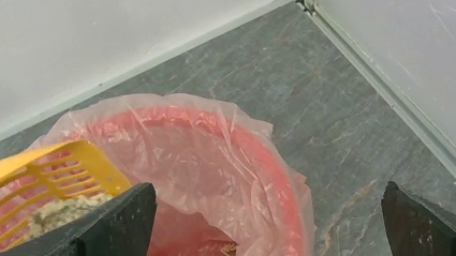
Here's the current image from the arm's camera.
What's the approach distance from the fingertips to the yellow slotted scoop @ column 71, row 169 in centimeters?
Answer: 5.6
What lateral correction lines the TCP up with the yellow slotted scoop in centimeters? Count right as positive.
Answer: -10.8
